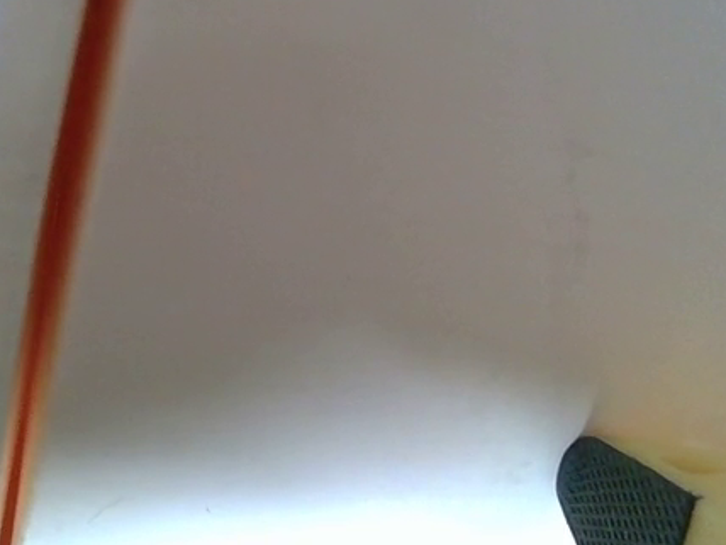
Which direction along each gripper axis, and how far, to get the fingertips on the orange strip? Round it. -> 3 cm to the left, 4 cm up, 1 cm forward
